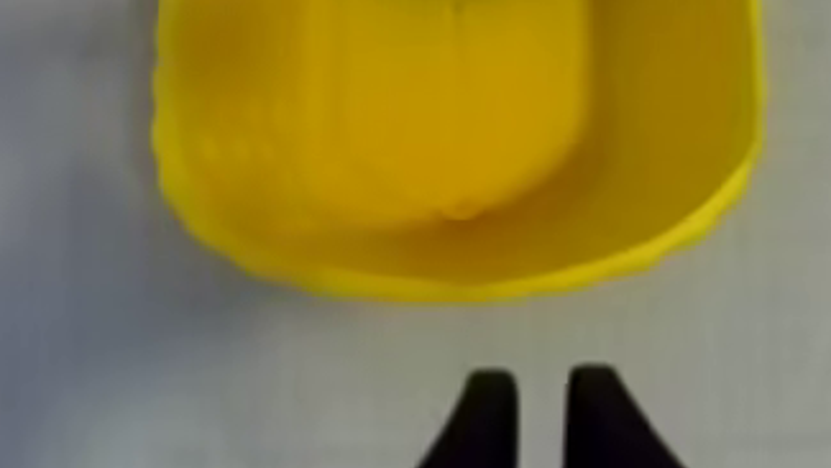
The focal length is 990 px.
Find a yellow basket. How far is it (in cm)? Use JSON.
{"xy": [441, 141], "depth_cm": 40.3}
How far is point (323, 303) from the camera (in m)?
0.401
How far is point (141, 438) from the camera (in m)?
0.394
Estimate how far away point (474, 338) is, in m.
0.406
